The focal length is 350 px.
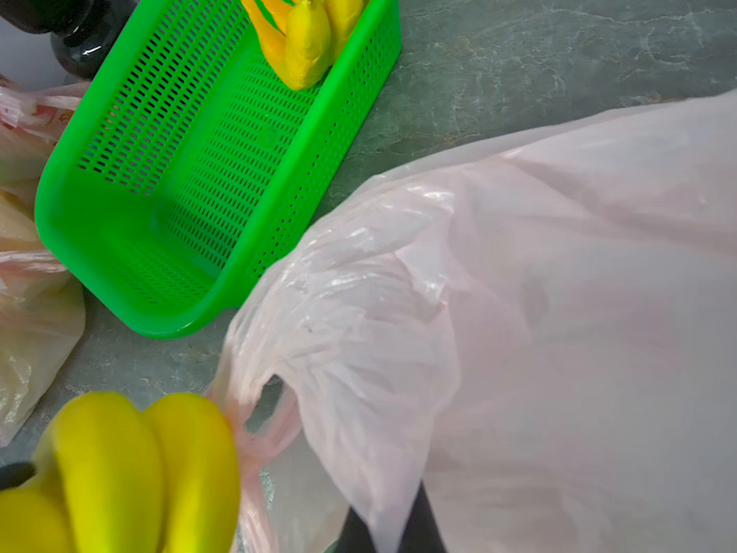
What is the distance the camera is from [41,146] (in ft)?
1.332

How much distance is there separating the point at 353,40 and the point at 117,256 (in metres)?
0.278

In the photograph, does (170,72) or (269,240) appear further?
(170,72)

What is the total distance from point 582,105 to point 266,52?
11.96 inches

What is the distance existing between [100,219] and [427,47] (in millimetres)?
364

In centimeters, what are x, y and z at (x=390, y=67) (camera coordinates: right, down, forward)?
(2.3, -19.1, 33.6)

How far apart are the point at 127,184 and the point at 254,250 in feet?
0.786

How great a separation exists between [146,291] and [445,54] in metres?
0.336

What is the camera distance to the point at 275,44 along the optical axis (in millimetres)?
348

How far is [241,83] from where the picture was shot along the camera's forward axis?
0.410m

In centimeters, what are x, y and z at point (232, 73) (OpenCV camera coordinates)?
(-15.9, -22.3, 41.1)

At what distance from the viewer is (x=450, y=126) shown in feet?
1.020

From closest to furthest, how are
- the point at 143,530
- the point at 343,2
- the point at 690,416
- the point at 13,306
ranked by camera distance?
the point at 143,530, the point at 690,416, the point at 343,2, the point at 13,306

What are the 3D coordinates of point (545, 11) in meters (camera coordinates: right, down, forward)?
(0.160, -0.223, 0.300)

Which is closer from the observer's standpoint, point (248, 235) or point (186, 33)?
point (248, 235)

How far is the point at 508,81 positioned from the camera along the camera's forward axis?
0.300 m

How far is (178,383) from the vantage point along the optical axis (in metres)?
0.363

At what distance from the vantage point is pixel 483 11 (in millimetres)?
322

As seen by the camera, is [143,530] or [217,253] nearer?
[143,530]

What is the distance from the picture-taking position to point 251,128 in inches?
15.34

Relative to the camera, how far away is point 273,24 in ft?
1.192

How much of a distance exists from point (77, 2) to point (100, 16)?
18 mm

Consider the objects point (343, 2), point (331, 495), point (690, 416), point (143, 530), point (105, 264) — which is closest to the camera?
point (143, 530)
